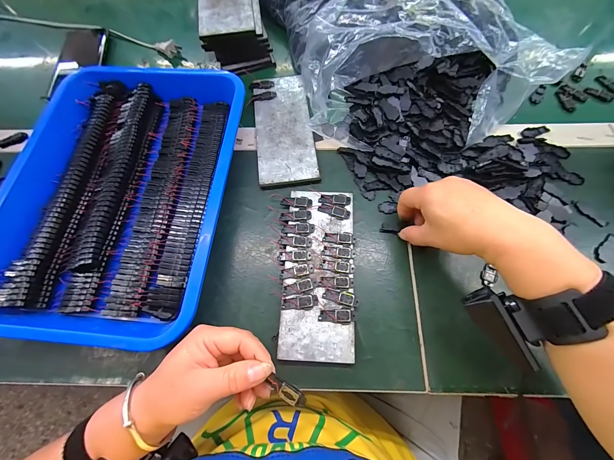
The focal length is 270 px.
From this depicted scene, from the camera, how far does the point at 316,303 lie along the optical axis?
0.970ft

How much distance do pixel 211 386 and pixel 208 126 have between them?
32.1cm

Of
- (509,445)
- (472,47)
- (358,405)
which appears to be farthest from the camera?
(509,445)

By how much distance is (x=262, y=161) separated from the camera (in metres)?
0.368

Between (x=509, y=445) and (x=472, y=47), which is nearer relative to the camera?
(x=472, y=47)

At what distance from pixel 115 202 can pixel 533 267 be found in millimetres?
423

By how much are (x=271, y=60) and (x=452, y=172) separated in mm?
336

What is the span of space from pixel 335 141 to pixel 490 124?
0.712 ft

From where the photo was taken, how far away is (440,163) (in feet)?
1.164

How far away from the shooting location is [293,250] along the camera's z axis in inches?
12.52

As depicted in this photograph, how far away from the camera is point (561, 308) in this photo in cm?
19.2

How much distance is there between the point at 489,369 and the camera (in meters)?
0.273

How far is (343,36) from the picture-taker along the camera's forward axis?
325 mm

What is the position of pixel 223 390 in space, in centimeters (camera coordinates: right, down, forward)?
(-6.4, 12.3, 20.8)

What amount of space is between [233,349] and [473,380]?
0.237m

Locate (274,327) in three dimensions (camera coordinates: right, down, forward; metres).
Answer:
(-0.035, 0.107, 0.297)

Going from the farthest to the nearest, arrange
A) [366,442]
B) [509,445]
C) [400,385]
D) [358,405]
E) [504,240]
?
[509,445] → [358,405] → [366,442] → [400,385] → [504,240]

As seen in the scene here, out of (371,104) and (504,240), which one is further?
(371,104)

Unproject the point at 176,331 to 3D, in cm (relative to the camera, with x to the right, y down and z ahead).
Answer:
(-12.4, 9.6, 25.9)

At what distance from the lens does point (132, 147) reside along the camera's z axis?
0.355 m

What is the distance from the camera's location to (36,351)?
0.306m

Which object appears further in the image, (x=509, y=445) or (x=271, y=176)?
(x=509, y=445)

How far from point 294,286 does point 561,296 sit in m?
0.224
